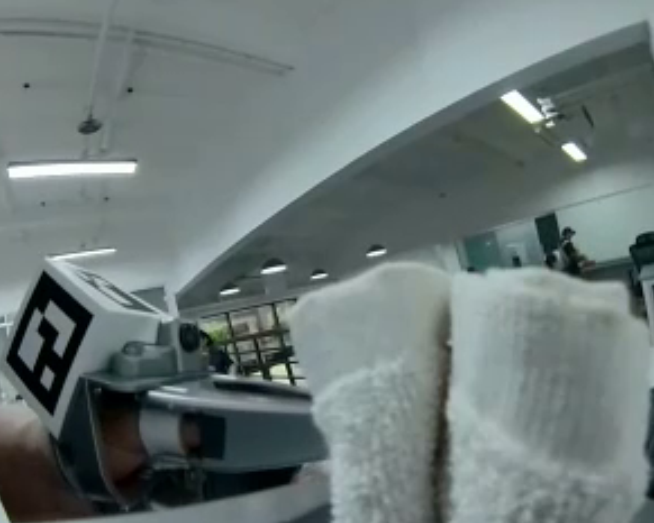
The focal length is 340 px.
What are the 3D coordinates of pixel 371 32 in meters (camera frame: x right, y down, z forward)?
(0.233, -1.804, 2.470)

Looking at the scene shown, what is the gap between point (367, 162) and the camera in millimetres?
2768

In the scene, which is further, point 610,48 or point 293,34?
point 293,34

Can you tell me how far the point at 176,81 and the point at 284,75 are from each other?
1144 millimetres

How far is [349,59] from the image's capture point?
8.820ft

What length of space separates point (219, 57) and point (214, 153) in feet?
6.90

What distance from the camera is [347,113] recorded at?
2.74 meters

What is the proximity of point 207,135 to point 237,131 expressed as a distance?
0.63 m

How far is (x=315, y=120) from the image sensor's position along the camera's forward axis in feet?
10.13

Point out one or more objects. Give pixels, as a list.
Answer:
- cloth [473,476]

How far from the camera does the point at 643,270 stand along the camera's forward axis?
2098 mm

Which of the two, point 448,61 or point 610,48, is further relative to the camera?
point 448,61

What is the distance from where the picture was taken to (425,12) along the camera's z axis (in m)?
2.06

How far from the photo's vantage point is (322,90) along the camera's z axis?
9.799ft

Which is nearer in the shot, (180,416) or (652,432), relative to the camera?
(180,416)

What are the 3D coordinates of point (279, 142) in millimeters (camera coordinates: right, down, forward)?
(-517, -1210, 3588)

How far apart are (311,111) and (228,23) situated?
1031 mm

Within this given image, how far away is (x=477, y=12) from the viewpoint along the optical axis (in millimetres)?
1751
